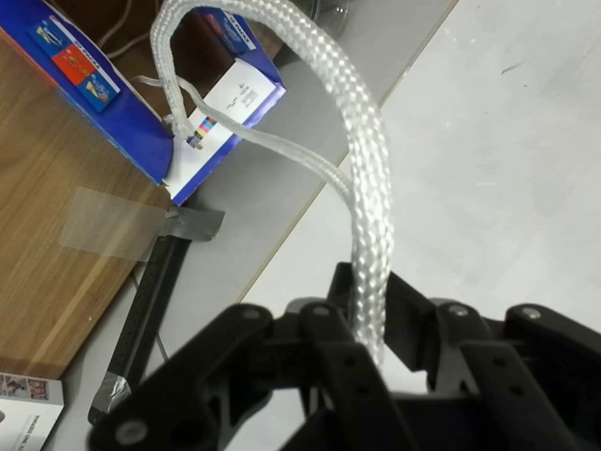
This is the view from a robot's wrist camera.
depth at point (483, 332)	12 centimeters
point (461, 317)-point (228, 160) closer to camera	point (461, 317)
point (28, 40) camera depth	35 centimeters
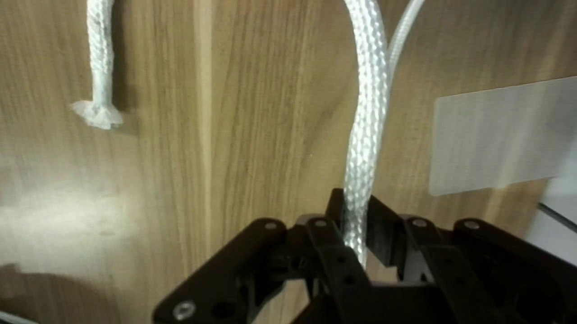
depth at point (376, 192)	30 centimeters
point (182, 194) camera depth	28 centimeters
